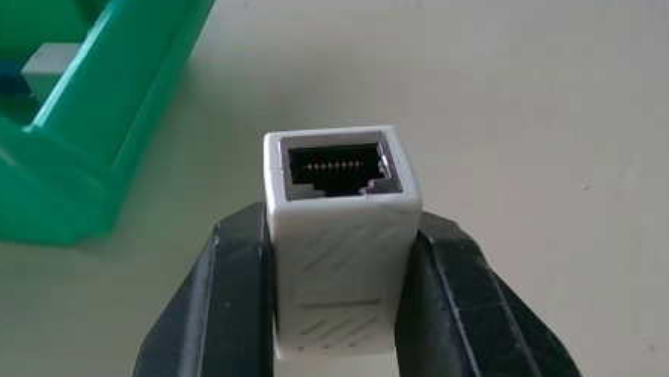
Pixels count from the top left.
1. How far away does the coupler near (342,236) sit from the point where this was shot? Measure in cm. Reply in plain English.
In this image, the depth of the coupler near (342,236) is roughly 8.0cm.
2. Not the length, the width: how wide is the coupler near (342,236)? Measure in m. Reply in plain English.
The true width of the coupler near (342,236) is 0.020m.
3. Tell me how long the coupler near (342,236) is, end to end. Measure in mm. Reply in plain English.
Measured along its longest side, the coupler near (342,236) is about 36mm.
